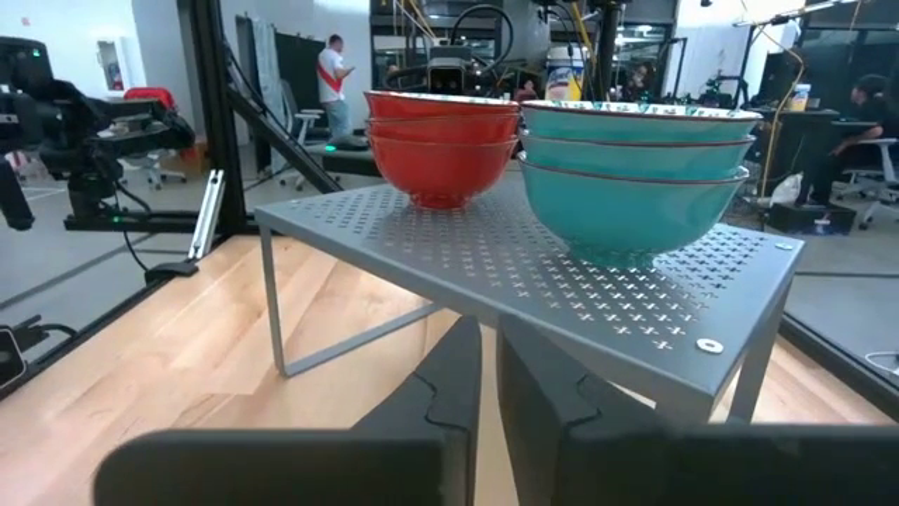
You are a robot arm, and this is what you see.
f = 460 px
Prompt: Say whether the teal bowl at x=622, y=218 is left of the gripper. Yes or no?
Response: no

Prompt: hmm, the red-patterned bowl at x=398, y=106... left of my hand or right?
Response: left

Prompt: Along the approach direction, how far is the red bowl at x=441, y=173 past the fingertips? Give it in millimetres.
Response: 222 millimeters

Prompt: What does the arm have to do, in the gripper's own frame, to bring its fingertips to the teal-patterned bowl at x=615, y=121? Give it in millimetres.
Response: 61 millimeters to the right, 41 millimeters up, 104 millimeters forward

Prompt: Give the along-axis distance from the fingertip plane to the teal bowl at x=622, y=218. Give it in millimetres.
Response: 105 millimeters

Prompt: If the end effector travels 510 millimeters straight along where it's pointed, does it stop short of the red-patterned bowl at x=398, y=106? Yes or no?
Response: no

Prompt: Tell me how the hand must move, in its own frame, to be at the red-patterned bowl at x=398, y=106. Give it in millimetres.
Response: 42 millimeters to the left, 43 millimeters up, 217 millimeters forward

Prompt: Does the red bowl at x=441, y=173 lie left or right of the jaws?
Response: left

